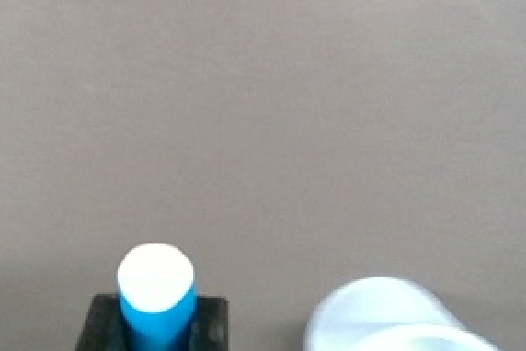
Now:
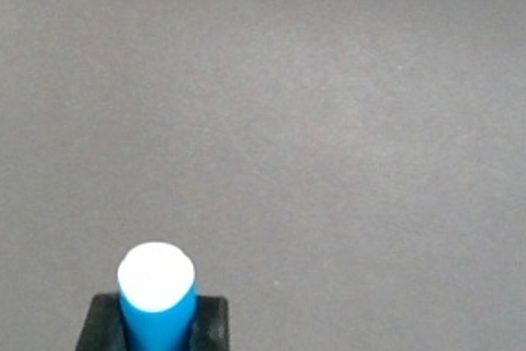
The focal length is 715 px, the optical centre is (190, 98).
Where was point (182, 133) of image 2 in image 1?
[353, 67]
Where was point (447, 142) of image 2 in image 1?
out of view
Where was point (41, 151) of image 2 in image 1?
[247, 105]
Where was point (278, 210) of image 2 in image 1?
[439, 111]
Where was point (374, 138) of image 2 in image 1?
[507, 38]
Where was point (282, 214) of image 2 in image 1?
[443, 113]
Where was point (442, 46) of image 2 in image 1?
out of view
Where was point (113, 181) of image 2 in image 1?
[307, 115]
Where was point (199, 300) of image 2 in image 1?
on the gripper
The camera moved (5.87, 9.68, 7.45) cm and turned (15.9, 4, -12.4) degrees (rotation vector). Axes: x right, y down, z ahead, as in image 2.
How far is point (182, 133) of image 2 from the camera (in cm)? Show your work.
Same point in image 1: (353, 67)
Lens distortion: small
With the camera's turn undone = (353, 67) rotated by (-15.9, -4, 12.4) degrees = (287, 298)
Shift in y = 298 - 133 = 165 px
Pixels from centre = 298 - 98 = 200 px
Depth = (focal length * move down - pixels from centre * move ahead) / shift = (715 * 9.68 - 200 * 7.45) / 165 = (6921.2 - 1490) / 165 = 5431.2 / 165 = 32.9 cm
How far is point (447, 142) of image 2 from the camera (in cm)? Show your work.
Same point in image 1: out of view, so can't triangulate
Estimated depth ≈ 33.6 cm
